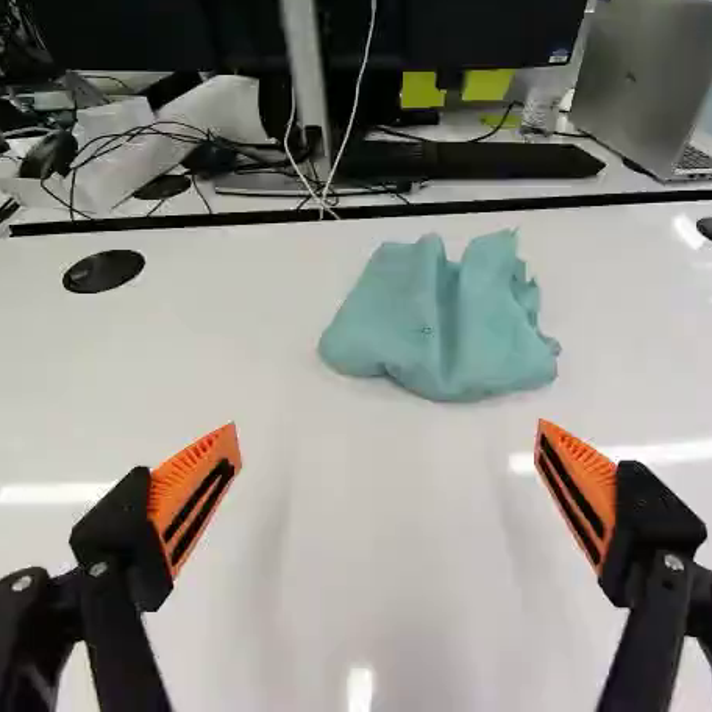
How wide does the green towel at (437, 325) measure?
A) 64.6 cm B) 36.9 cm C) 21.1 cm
C
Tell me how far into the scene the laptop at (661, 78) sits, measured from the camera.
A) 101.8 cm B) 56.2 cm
B
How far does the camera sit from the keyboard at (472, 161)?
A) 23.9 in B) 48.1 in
A
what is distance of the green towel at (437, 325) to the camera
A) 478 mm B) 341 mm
B
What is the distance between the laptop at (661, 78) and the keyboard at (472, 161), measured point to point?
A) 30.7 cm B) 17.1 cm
A
